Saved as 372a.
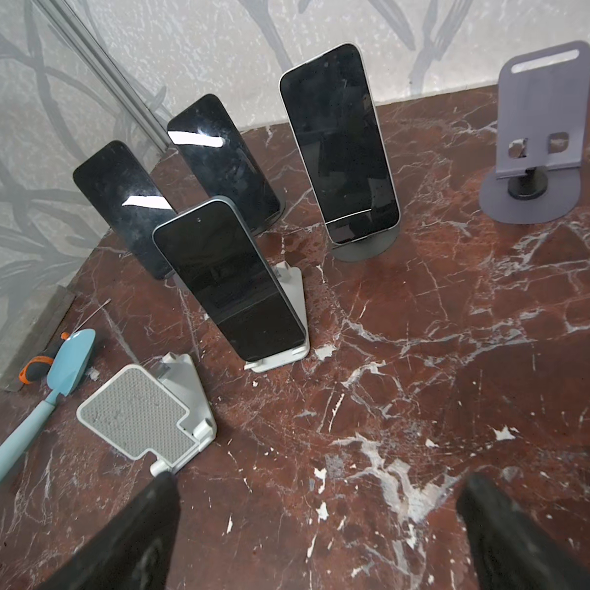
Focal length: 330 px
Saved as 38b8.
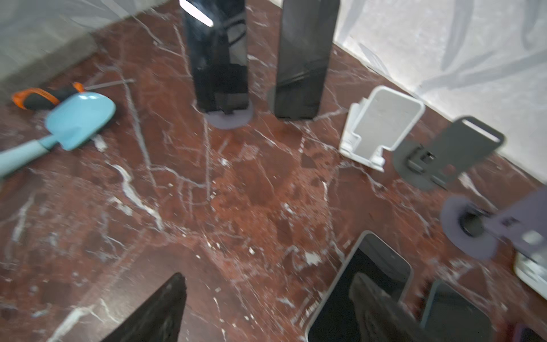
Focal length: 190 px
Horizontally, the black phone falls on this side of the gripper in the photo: right
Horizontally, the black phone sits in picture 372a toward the left.
